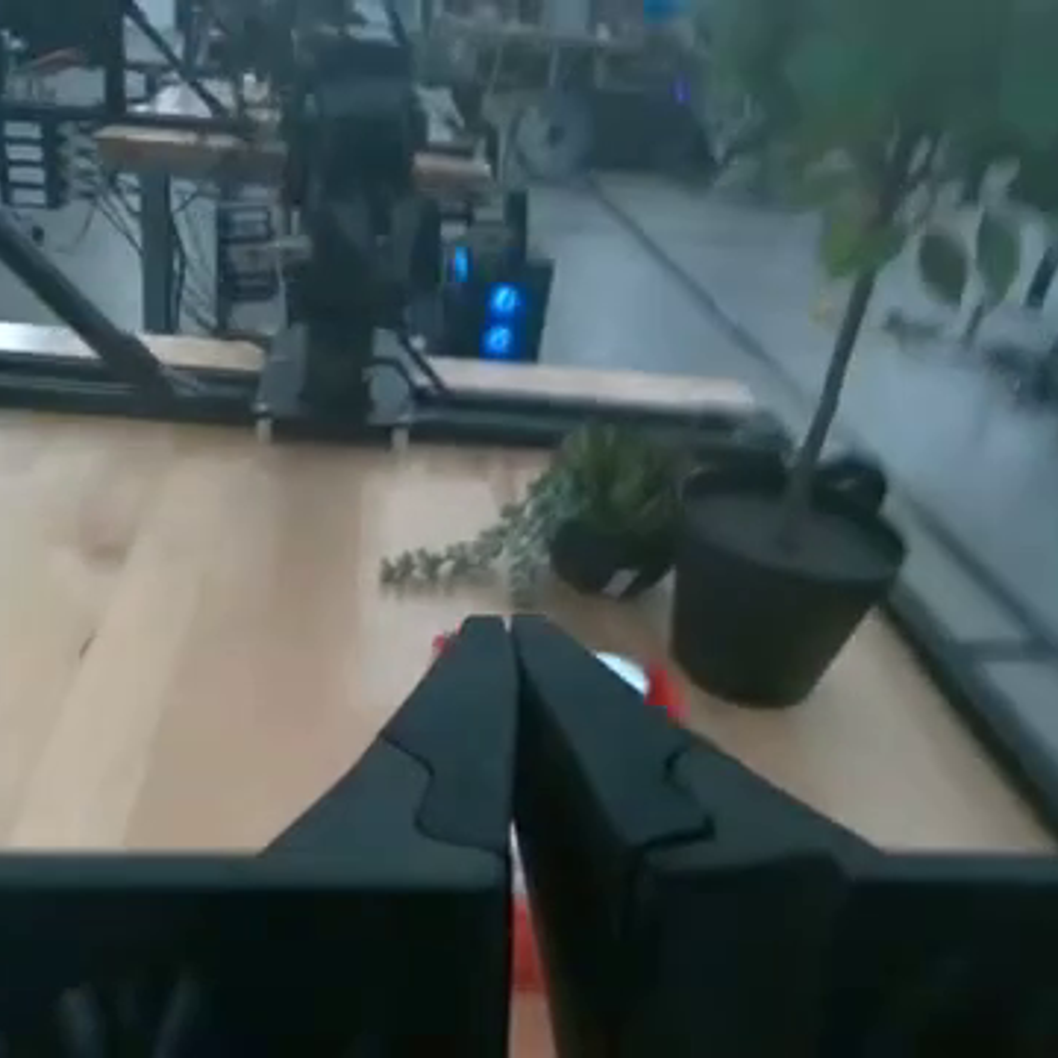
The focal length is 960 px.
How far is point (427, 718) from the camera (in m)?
0.081
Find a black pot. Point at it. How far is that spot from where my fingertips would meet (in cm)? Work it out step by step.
Where the fingertips would meet: at (499, 690), depth ≈ 10.9 cm
Black pot: at (777, 598), depth ≈ 47.1 cm
Ahead = object depth − fingertip depth = 47.1 − 10.9 = 36.2 cm
Right of the fingertips ≈ 17.3 cm
Down from the fingertips ≈ 1.6 cm
Total distance = √(ahead² + right² + down²) = √(36.2² + 17.3² + 1.6²) = 40.2 cm
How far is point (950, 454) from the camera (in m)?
3.087
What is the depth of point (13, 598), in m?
0.541
